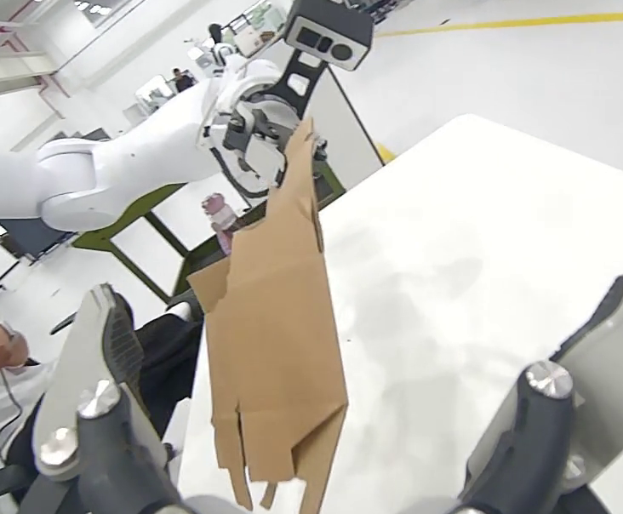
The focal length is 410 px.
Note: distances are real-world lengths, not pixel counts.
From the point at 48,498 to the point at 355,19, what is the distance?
13.80 inches

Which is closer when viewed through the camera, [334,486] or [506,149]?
[334,486]

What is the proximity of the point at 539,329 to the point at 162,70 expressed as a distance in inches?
221.71

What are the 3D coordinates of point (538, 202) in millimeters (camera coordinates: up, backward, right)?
(64, -432, 257)

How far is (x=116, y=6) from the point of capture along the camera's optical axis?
506.4 cm

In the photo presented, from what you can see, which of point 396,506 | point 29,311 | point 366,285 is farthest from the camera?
point 29,311

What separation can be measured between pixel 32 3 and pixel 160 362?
6.263m

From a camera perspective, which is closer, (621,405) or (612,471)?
(621,405)

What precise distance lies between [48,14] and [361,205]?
6.273 m

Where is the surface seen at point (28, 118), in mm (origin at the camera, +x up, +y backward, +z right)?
(1672, -4995, -3400)

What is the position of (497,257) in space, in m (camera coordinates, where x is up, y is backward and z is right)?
(0.001, -0.412, 0.198)

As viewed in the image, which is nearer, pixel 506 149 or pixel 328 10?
pixel 328 10

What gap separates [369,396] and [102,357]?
337mm

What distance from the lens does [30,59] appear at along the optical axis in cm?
508.2

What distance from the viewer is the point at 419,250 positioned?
500 millimetres

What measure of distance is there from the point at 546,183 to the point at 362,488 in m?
0.382

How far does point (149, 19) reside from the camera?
4874 mm

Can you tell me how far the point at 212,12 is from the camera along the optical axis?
193.10 inches

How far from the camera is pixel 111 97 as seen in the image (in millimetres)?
5081

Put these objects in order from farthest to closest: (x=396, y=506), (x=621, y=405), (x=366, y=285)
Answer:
(x=366, y=285) → (x=396, y=506) → (x=621, y=405)

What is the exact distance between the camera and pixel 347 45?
12.71 inches

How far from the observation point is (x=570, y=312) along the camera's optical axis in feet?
1.041

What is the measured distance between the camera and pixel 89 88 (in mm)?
5032
